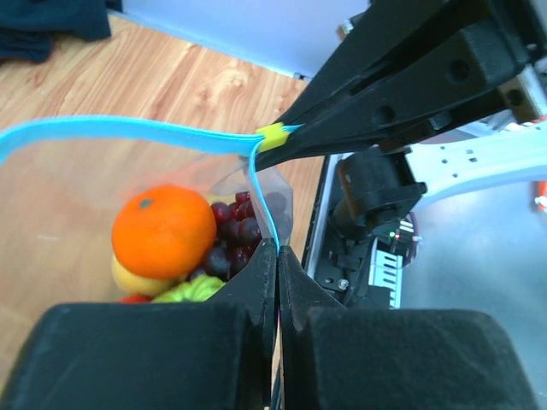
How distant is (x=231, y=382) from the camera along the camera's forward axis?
0.109 ft

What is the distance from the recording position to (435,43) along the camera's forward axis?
12.2 centimetres

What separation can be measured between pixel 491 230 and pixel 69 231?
0.60 meters

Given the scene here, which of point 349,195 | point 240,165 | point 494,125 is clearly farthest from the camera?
point 494,125

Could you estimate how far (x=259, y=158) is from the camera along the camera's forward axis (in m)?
0.17

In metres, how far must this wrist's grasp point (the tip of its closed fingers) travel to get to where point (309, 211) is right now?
0.32

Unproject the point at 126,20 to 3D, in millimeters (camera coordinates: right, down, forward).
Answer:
(-254, -312, 549)

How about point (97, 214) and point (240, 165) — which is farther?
point (97, 214)

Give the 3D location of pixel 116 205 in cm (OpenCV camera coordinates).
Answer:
(-20.2, -0.3, 41.4)

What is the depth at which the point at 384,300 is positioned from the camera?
1.420 feet

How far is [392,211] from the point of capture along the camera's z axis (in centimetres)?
34.4

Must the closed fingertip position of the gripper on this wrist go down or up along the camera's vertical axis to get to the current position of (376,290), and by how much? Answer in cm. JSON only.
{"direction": "down", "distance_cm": 9.0}

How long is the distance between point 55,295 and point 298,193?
12.52 inches

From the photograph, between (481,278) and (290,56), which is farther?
(290,56)

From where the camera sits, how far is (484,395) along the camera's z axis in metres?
0.03

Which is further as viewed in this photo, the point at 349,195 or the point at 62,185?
the point at 62,185

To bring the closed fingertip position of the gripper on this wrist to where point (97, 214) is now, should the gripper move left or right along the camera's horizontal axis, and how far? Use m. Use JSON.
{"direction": "left", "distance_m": 0.220}

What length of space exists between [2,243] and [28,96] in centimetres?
21.2

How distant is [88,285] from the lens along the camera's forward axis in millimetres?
369

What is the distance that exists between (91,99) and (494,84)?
50.8cm

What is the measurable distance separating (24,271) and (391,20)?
0.42 meters

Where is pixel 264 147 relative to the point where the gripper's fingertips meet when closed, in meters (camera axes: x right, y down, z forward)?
(-0.006, -0.047, 0.008)

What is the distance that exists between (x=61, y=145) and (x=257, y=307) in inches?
18.24

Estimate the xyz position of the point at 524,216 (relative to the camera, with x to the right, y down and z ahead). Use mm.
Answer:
(411, 14, 552)

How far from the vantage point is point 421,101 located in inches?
4.97

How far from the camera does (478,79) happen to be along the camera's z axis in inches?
4.26

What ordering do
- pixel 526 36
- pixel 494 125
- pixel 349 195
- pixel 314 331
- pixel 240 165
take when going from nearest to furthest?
pixel 314 331
pixel 526 36
pixel 240 165
pixel 349 195
pixel 494 125
